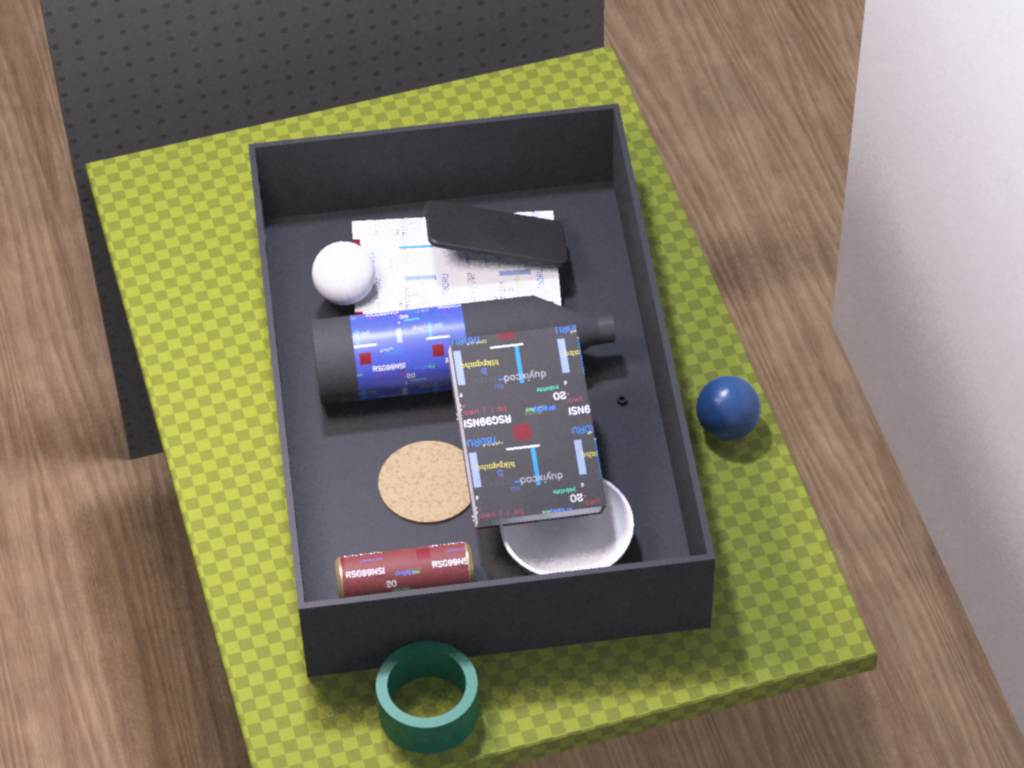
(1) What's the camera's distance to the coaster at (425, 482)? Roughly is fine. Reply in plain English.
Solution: The depth of the coaster at (425, 482) is 3.1 m.
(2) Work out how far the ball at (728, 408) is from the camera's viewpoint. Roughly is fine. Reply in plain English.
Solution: The camera is separated from the ball at (728, 408) by 3.1 m.
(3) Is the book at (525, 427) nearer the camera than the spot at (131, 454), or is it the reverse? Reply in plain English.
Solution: For the book at (525, 427) versus the spot at (131, 454), closer to the camera is the book at (525, 427).
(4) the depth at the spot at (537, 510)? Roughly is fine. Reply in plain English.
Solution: The distance between the lens and the spot at (537, 510) is 3.0 m.
